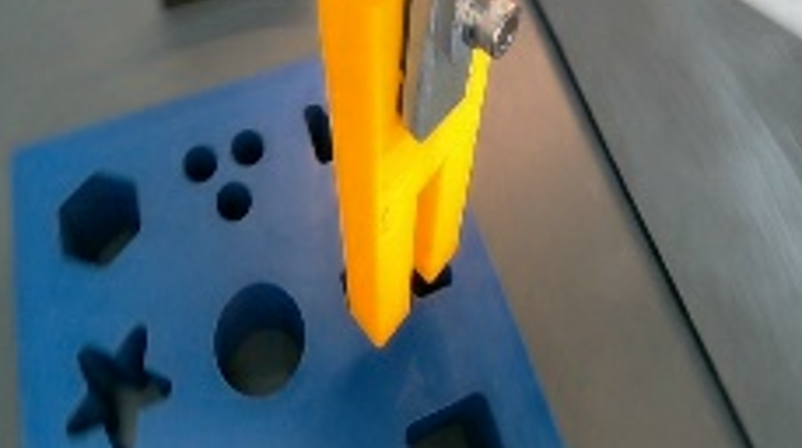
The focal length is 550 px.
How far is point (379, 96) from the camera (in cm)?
13.3
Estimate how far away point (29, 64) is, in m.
0.377
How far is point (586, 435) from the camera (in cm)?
30.5
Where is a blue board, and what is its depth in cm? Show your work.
Pixel: (148, 267)
Edge pixels: (23, 356), (520, 336)
Apparent size = √((520 − 23)² + (356 − 336)²) = 497 px
True size ≈ 23.6 cm
Distance = focal length × true size / apparent size = 550 × 23.6 / 497 = 26.1 cm
